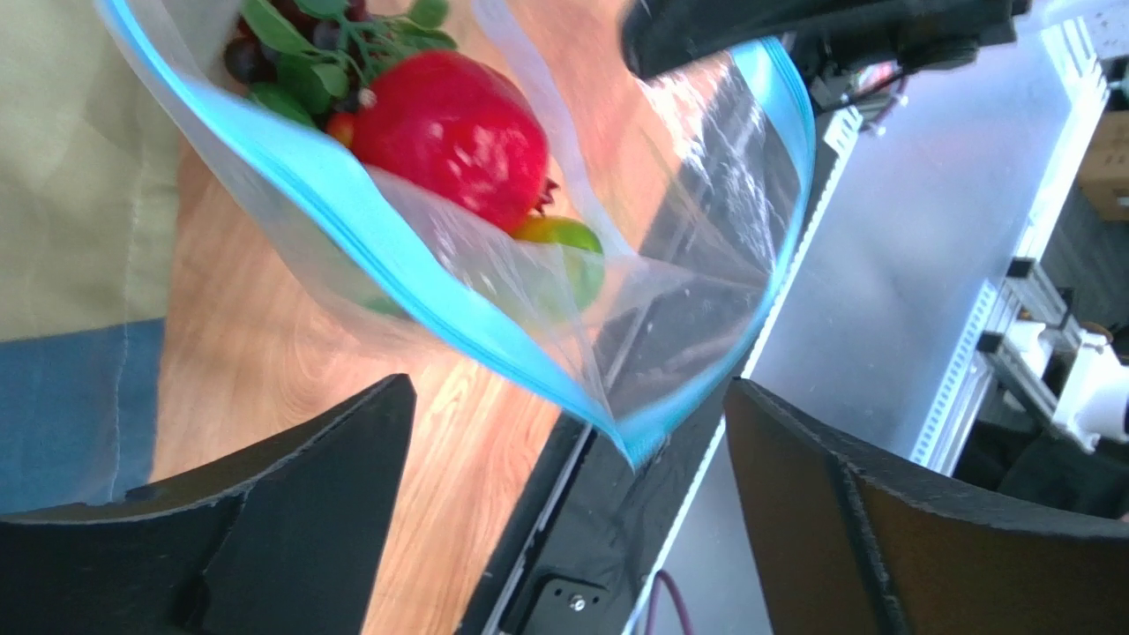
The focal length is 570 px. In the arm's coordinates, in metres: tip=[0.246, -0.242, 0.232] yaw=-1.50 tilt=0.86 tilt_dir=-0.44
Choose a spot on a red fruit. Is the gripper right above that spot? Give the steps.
Red fruit: at (458, 126)
Where the gripper would land: (386, 302)
Gap right in the picture ≈ -0.003 m
Gap up in the picture ≈ 0.078 m
Picture right, in the arm's axes = (cos(yaw), sin(yaw)) = (cos(-1.50), sin(-1.50)) = (0.071, -0.997)
Picture up, in the arm's axes = (-sin(yaw), cos(yaw)) = (0.997, 0.071)
Move = gap right * picture right + gap up * picture up = -0.003 * (0.071, -0.997) + 0.078 * (0.997, 0.071) = (0.078, 0.009) m
Goal = tip + move = (0.246, -0.242) + (0.078, 0.009) = (0.324, -0.233) m
Distance to move = sqrt(0.078^2 + 0.009^2) = 0.079 m
Lined up (within 0.02 m)? 0.079 >= 0.02, so no
